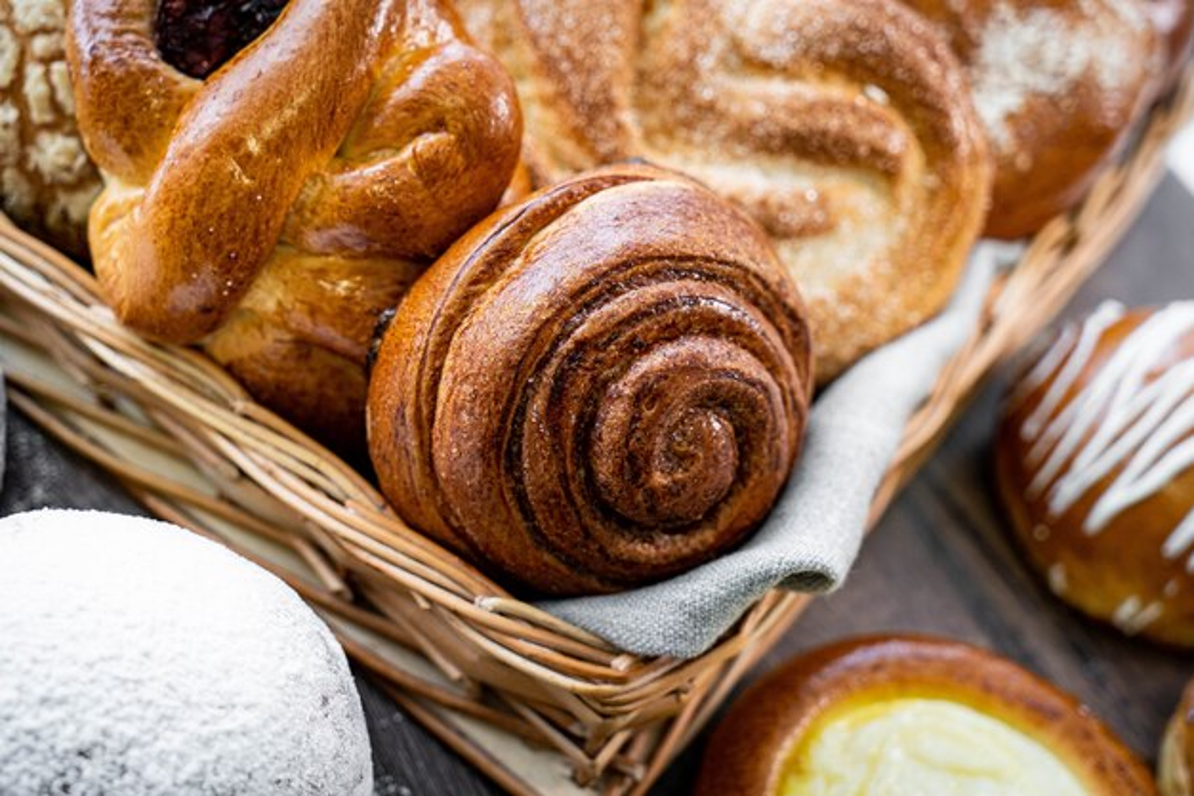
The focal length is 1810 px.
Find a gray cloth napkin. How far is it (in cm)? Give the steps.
Pixel: (809, 495)
Edge pixels: (645, 651), (1008, 251)
Apparent span = sqrt((1008 - 645)^2 + (651 - 251)^2) = 540 px
Actual span: about 12.5 cm
Depth = focal length * actual span / apparent span = 1810 * 12.5 / 540 = 41.9 cm
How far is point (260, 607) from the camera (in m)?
0.368
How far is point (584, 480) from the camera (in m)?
0.397
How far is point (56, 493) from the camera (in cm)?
45.4
